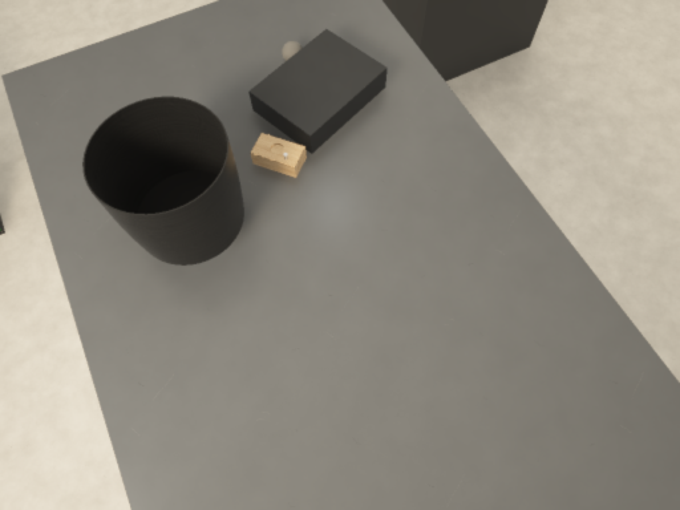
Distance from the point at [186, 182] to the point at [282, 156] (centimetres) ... 17
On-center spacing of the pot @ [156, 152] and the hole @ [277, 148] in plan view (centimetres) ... 18
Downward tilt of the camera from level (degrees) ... 65
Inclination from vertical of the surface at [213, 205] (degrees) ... 1
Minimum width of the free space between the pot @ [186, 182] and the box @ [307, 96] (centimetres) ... 13
